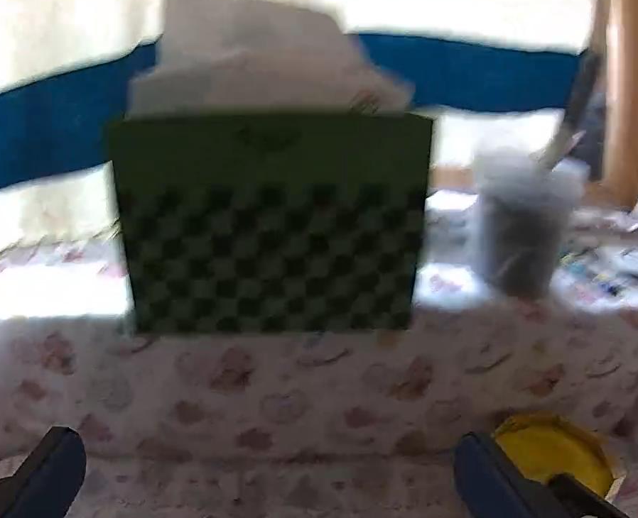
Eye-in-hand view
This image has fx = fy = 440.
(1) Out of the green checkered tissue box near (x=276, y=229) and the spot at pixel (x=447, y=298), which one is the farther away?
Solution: the spot at pixel (x=447, y=298)
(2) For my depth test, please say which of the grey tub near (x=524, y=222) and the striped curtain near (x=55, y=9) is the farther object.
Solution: the grey tub
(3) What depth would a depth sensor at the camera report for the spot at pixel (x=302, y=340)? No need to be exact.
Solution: ~11in
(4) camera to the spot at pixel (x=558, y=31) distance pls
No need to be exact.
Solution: ~10in
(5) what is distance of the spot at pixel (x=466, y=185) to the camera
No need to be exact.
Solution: ~17in
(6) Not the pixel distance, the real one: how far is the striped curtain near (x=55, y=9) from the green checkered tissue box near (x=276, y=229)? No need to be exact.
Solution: ~7in
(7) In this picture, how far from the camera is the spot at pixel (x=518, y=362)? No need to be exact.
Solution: ~13in
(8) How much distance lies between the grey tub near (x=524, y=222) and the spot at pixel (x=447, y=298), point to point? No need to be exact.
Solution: ~3in
